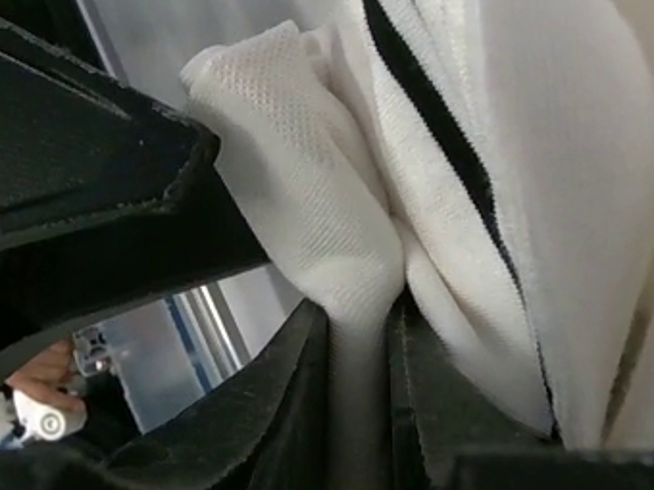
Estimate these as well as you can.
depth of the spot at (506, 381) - 4.0 in
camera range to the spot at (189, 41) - 8.5 in
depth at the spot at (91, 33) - 12.9 in
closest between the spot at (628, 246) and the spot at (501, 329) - the spot at (628, 246)
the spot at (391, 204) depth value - 4.9 in
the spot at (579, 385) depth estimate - 3.2 in
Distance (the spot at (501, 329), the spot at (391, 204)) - 1.2 in
